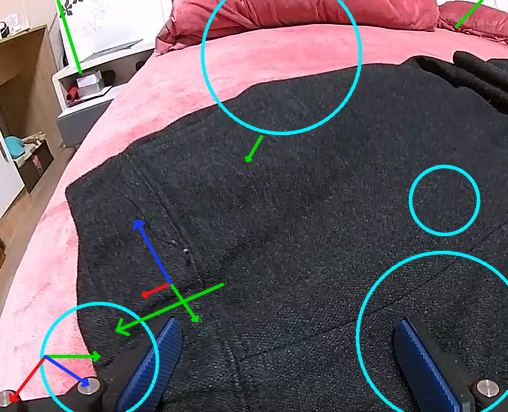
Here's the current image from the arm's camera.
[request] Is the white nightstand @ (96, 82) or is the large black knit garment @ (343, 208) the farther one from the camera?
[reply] the white nightstand
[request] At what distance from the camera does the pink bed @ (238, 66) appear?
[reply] approx. 451 millimetres
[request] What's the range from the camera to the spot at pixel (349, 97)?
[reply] approx. 202 millimetres
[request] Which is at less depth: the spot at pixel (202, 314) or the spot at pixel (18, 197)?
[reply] the spot at pixel (202, 314)
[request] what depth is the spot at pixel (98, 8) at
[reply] approx. 1254 millimetres
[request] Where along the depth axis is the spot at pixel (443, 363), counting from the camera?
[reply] approx. 69 millimetres
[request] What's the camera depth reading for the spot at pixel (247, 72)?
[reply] approx. 414 millimetres
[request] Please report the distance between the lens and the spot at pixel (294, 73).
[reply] approx. 387 millimetres
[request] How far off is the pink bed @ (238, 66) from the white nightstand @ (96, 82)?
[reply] approx. 1191 millimetres
